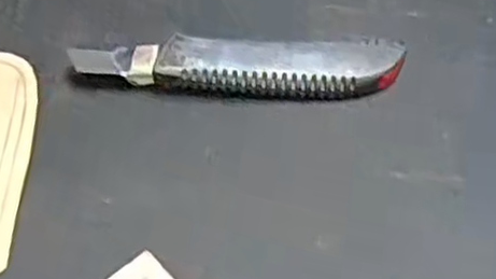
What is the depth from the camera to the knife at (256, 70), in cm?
39.4
